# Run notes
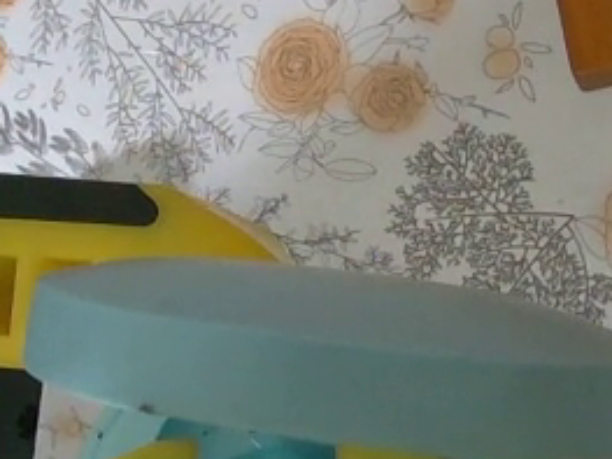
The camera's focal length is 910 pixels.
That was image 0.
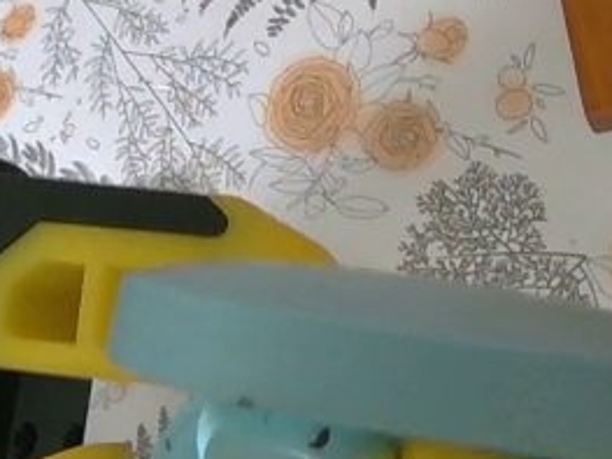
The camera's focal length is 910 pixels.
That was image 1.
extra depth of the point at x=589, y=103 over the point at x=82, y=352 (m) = 0.17
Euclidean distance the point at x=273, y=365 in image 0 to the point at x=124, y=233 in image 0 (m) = 0.05
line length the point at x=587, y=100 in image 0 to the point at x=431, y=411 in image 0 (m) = 0.26
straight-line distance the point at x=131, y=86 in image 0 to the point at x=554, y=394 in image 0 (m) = 0.34
